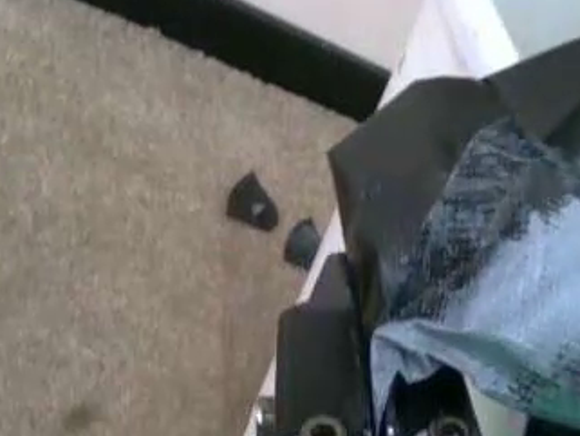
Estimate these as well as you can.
> From this vantage point, how far off is point (x=158, y=40) (millimetres)? Leave out the unit.
549
> distance from camera to point (x=273, y=263) (millimetres)? Leave out the unit.
472
> In the actual world, point (x=261, y=37) is how far from point (x=273, y=263) (millimetres)? Leave out the unit.
184
> Of the two, point (x=340, y=94) and point (x=206, y=279), which one is farther back?
point (x=340, y=94)
> need distance point (x=304, y=134) to point (x=206, y=279)
Use millimetres. Leave out the unit.
187
> Quick check: how far is point (x=340, y=94) from point (x=8, y=236) (millimetres)? Leave out the unit.
345
> Does point (x=304, y=134) sit beyond the 1000 mm mark from the camera? (Y/N)
N
> Of point (x=8, y=236) and point (x=261, y=37), which is a longer way from the camera?
point (x=261, y=37)
